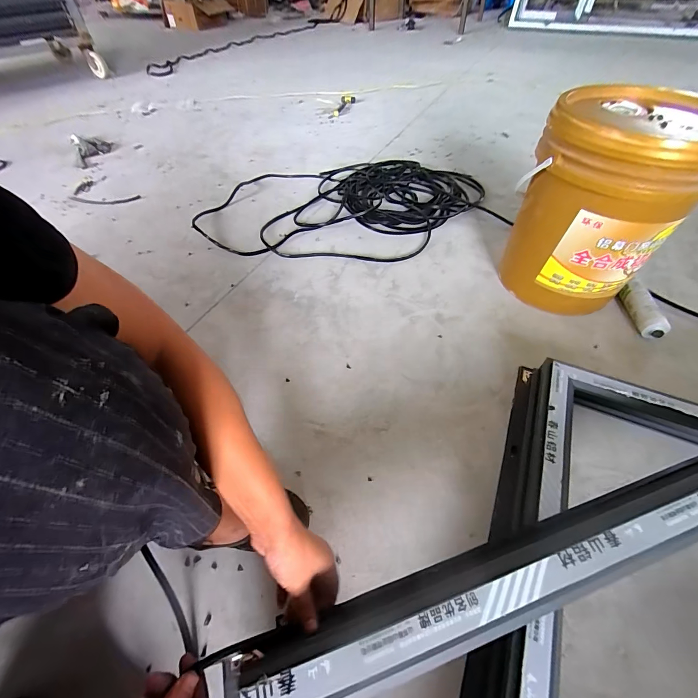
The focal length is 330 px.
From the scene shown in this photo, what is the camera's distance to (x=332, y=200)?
1095 mm

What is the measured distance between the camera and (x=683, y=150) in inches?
18.79

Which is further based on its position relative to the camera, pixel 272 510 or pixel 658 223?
pixel 658 223

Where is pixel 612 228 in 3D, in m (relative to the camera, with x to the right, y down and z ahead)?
(0.468, -0.215, 0.583)

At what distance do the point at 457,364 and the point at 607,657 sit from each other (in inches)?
17.80

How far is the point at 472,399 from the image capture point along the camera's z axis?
63.2cm

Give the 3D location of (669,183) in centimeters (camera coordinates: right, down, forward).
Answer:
(49.4, -25.5, 50.5)

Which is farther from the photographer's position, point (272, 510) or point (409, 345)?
point (409, 345)

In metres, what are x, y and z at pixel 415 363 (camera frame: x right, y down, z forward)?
(0.137, 0.030, 0.681)

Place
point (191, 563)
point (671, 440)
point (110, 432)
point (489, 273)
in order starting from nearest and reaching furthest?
point (110, 432)
point (191, 563)
point (671, 440)
point (489, 273)

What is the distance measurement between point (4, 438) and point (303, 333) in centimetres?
64.1

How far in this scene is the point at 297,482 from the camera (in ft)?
1.765

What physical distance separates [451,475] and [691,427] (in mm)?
388

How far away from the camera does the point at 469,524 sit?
490 millimetres

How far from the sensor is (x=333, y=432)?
1.953 ft

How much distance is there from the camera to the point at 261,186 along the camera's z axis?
3.872 feet

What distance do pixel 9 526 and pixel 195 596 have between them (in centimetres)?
43.6

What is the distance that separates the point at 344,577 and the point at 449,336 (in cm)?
49.9

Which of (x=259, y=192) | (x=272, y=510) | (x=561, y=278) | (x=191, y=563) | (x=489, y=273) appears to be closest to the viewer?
(x=272, y=510)

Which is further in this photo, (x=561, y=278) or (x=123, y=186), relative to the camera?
(x=123, y=186)

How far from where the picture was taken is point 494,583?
0.319 metres

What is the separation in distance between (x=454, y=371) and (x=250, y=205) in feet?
2.958

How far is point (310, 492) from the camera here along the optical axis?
0.528 metres
